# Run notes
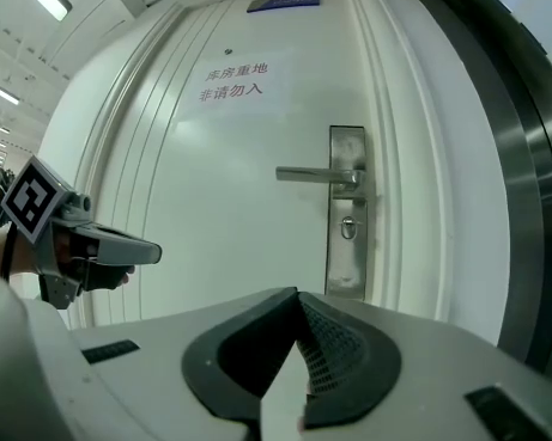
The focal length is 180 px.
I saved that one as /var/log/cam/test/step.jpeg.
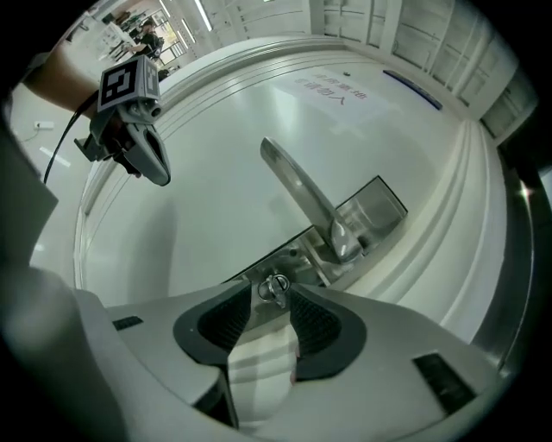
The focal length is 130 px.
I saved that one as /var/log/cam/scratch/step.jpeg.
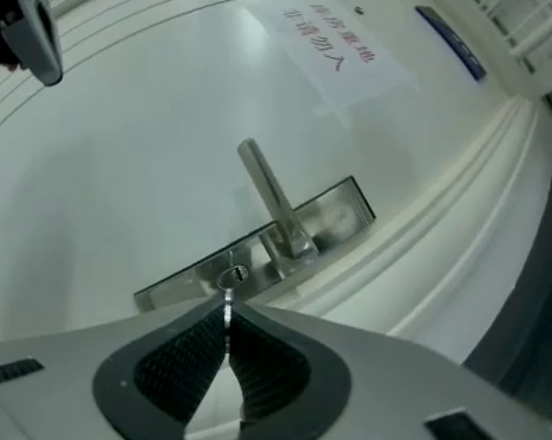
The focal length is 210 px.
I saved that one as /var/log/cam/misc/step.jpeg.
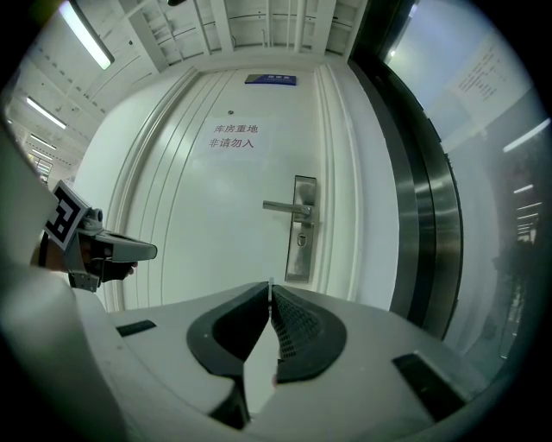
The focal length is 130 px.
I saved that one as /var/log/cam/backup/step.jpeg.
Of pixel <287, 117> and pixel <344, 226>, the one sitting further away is pixel <287, 117>.
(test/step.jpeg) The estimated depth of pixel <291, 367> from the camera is 30.1cm.
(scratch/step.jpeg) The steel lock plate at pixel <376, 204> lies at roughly 15.1cm from the camera.
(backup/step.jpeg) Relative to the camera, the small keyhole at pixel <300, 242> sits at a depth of 38.6cm.
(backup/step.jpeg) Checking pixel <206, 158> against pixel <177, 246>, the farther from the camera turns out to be pixel <206, 158>.
